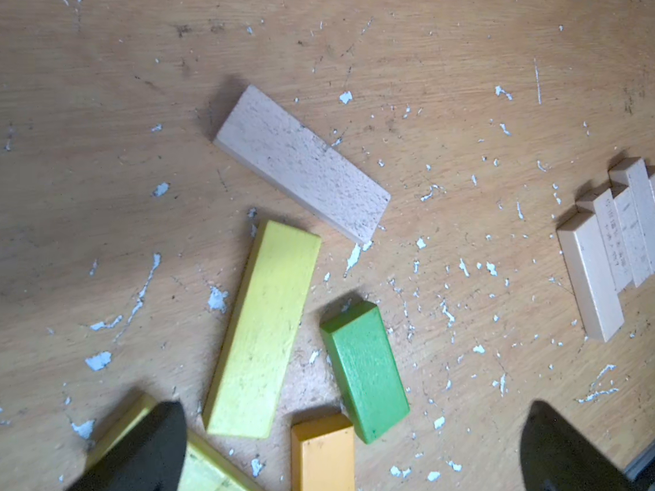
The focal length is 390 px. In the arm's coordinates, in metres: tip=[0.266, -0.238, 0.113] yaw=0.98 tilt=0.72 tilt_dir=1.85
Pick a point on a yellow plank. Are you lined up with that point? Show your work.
Yellow plank: pixel (262, 328)
Where the gripper would land if lowered vertically: (246, 334)
Error right in the image ≈ 0.007 m
Error up in the image ≈ 0.001 m
Image right, in the arm's axes = (cos(yaw), sin(yaw)) = (cos(0.98), sin(0.98)) = (0.557, 0.830)
Image up, in the arm's axes = (-sin(yaw), cos(yaw)) = (-0.830, 0.557)
Move = error right · image right + error up · image up = 0.007 · (0.557, 0.830) + 0.001 · (-0.830, 0.557) = (0.003, 0.006) m
New position = tip + move = (0.266, -0.238) + (0.003, 0.006) = (0.269, -0.232) m
Length of the move = √(0.003² + 0.006²) = 0.007 m
Lined up (within 0.02 m)? 0.007 < 0.02, so yes
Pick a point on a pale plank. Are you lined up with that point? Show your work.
Pale plank: pixel (302, 164)
Where the gripper would land if lowered vertically: (246, 334)
Error right in the image ≈ 0.026 m
Error up in the image ≈ 0.073 m
Image right, in the arm's axes = (cos(yaw), sin(yaw)) = (cos(0.98), sin(0.98)) = (0.557, 0.830)
Image up, in the arm's axes = (-sin(yaw), cos(yaw)) = (-0.830, 0.557)
Move = error right · image right + error up · image up = 0.026 · (0.557, 0.830) + 0.073 · (-0.830, 0.557) = (-0.046, 0.062) m
New position = tip + move = (0.266, -0.238) + (-0.046, 0.062) = (0.220, -0.176) m
Length of the move = √((-0.046)² + 0.062²) = 0.077 m
Lined up (within 0.02 m)? 0.077 ≥ 0.02, so no
